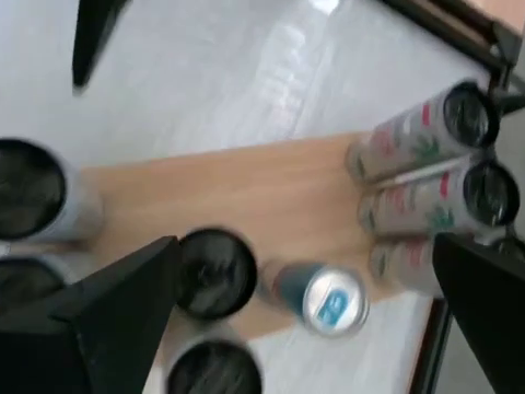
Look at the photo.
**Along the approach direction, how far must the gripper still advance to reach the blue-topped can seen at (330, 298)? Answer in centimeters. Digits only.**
11.1

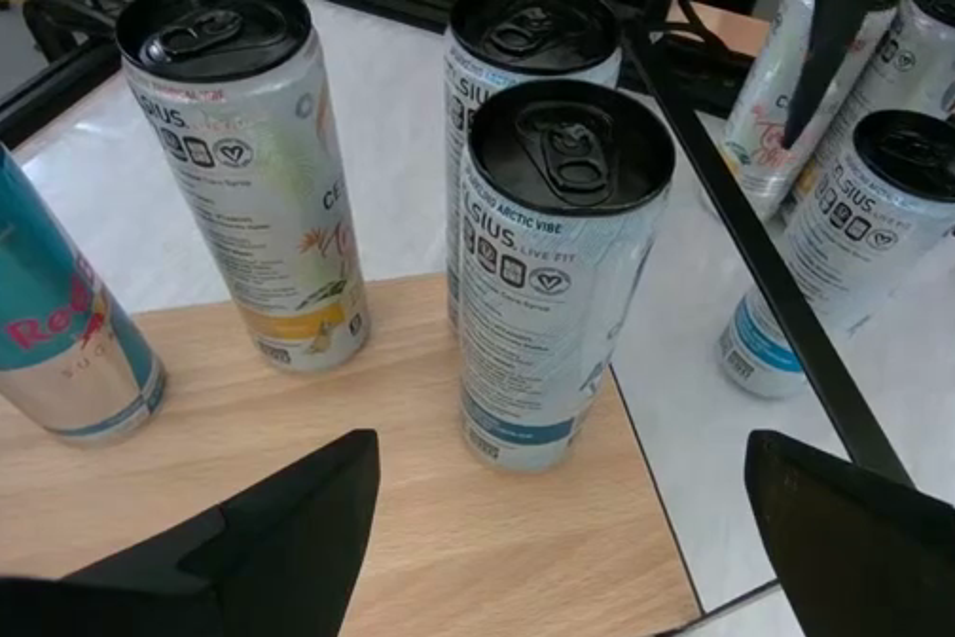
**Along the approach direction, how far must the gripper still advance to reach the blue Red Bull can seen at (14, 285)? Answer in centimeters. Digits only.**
8.8

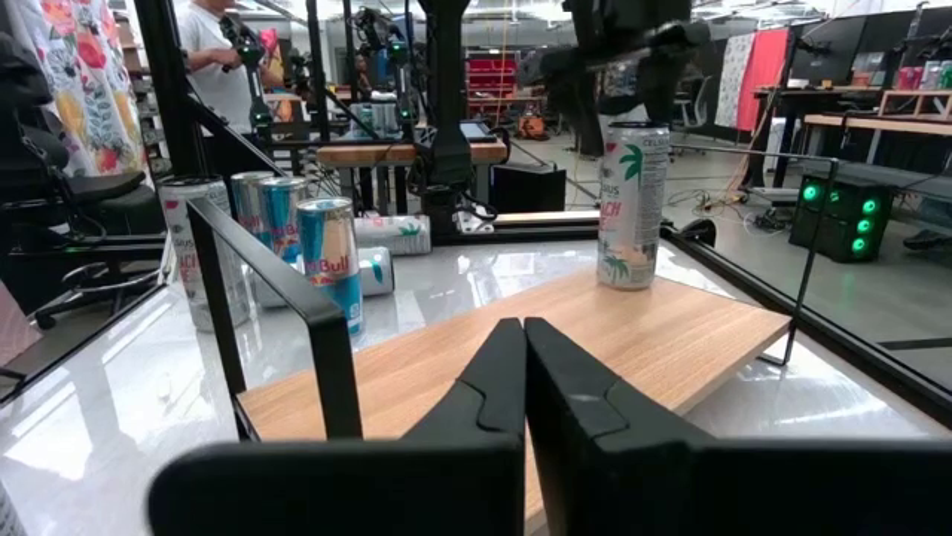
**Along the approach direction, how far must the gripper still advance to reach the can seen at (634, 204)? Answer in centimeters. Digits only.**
33.5

